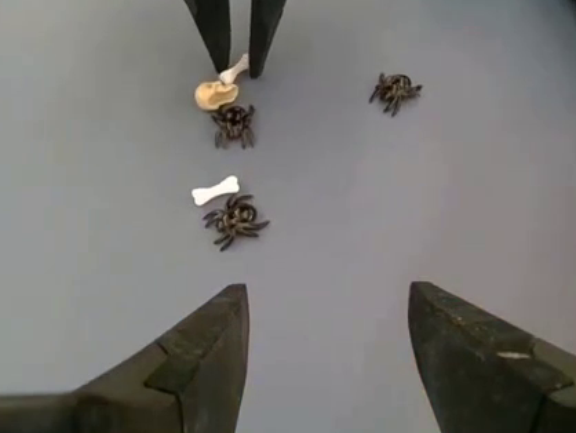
If the image were flipped vertically, which would be further left, the black spider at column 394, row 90 or the white bone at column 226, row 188?
the white bone
In a left-to-right scan of the image, is the black spider met after or before the midpoint?
after
